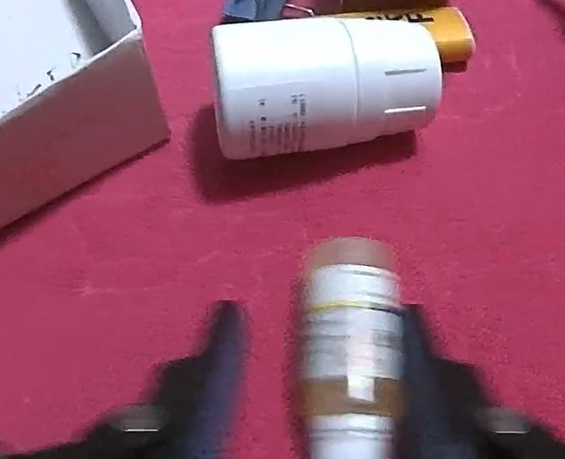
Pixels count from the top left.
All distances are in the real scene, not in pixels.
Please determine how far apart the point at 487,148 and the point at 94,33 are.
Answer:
~0.145 m
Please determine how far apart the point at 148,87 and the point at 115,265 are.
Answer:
~0.048 m
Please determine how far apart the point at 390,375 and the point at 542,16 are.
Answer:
~0.156 m
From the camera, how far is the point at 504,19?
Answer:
~0.177 m
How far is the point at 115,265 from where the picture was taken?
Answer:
~0.137 m
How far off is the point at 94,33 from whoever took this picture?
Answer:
~0.183 m
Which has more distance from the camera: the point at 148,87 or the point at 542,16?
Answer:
the point at 542,16
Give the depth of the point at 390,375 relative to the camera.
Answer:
~0.101 m
